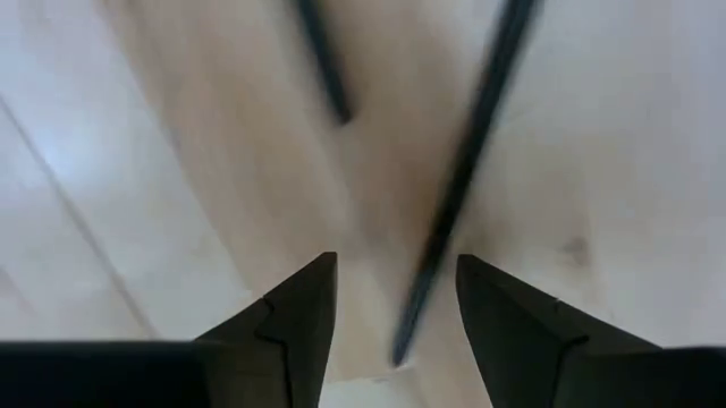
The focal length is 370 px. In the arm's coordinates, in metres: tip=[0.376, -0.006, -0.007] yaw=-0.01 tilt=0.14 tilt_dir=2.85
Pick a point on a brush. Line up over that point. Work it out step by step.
Brush: at (455, 194)
Going straight down, the gripper lands at: (399, 261)
Error right in the image ≈ 0.015 m
Error up in the image ≈ 0.022 m
Image right, in the arm's axes = (cos(yaw), sin(yaw)) = (cos(-0.01), sin(-0.01)) = (1.000, -0.010)
Image up, in the arm's axes = (-sin(yaw), cos(yaw)) = (0.010, 1.000)
Move = error right × image right + error up × image up = 0.015 × (1.000, -0.010) + 0.022 × (0.010, 1.000) = (0.015, 0.022) m
New position = tip + move = (0.376, -0.006) + (0.015, 0.022) = (0.391, 0.016) m
Distance to move = √(0.015² + 0.022²) = 0.027 m
Lined up before moving (within 0.02 m)? 0.027 ≥ 0.02, so no
